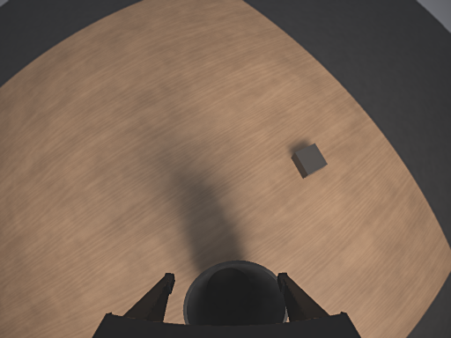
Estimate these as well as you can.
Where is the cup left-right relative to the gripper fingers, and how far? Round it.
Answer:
Right 1cm
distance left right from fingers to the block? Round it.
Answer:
Right 12cm
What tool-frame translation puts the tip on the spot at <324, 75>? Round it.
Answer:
Right 19cm / up 21cm / forward 28cm
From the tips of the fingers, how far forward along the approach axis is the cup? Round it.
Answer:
9cm
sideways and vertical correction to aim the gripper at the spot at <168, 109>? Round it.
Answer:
Left 9cm / up 14cm
